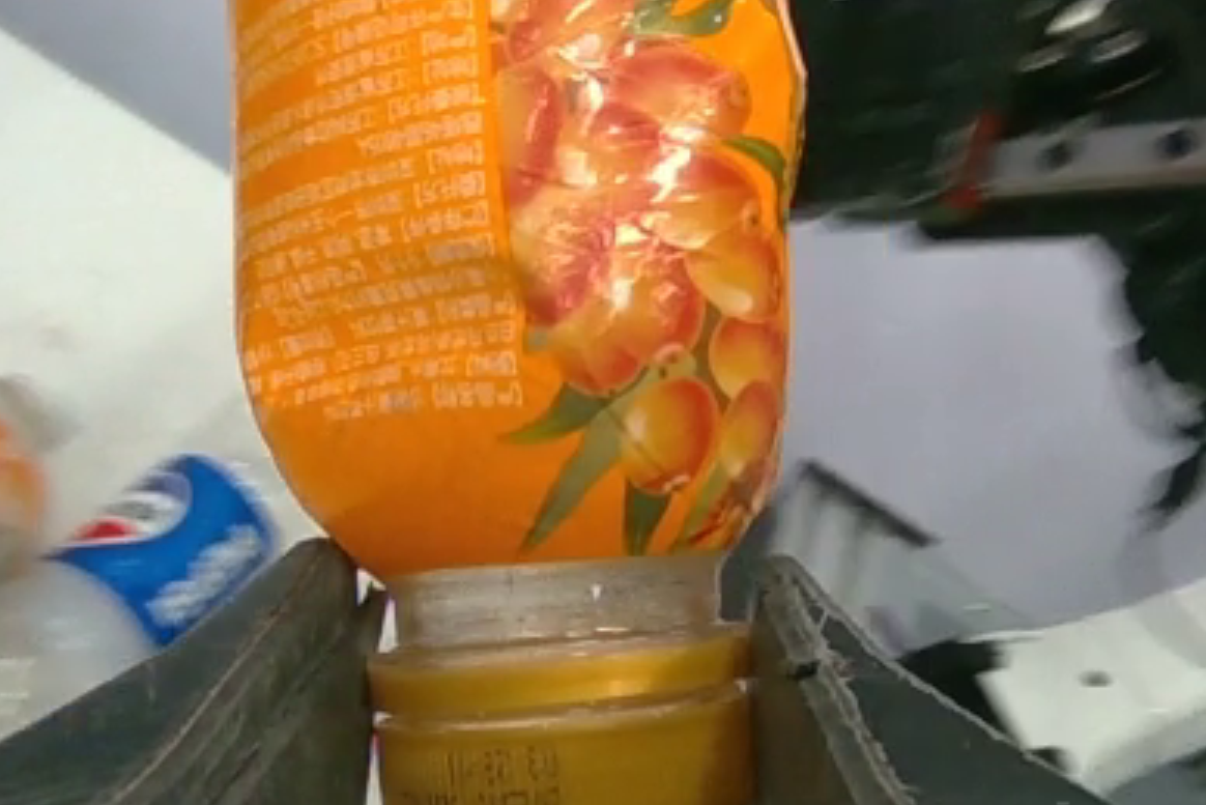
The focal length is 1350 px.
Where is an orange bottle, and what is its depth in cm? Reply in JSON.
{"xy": [514, 35], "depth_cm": 11.9}
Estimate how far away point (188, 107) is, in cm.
79.8
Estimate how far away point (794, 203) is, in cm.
24.9
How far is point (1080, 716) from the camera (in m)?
0.472
